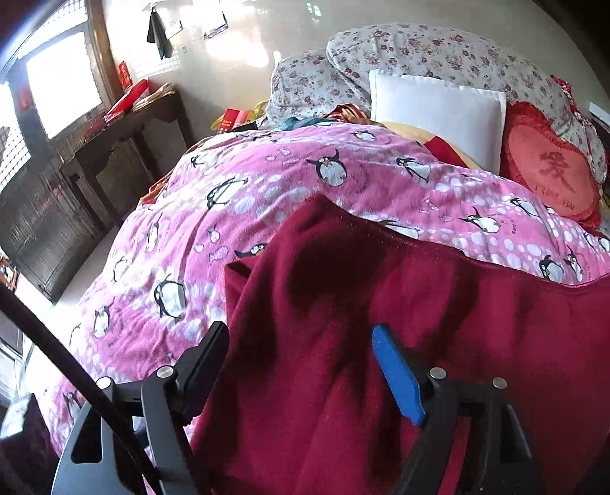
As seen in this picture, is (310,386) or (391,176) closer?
(310,386)

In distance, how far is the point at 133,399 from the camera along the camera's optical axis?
0.054 meters

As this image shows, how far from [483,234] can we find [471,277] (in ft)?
0.292

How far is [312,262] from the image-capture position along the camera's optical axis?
148mm

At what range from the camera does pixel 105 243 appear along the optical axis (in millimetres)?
1519

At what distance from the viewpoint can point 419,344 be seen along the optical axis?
0.413 feet

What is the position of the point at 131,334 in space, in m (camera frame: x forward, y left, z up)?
(0.199, 0.186, -0.080)

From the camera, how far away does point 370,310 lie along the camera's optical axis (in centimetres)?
14.6

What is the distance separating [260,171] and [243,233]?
9.3cm

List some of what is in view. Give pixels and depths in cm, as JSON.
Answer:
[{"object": "white cushion", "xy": [435, 114], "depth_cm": 42.1}, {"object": "dark wooden table", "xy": [141, 122], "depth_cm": 109.1}]

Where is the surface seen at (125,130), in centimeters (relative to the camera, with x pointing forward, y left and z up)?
(104.1, 116.6, 87.3)

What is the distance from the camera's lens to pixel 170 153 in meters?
1.630

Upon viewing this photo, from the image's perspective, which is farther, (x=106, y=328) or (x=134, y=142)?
(x=134, y=142)

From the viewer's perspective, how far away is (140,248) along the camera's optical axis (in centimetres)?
28.5

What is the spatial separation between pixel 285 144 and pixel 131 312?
0.941 ft

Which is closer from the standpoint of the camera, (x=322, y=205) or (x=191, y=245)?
(x=322, y=205)

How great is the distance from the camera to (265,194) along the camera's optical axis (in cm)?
23.3

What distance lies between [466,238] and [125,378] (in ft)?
1.226
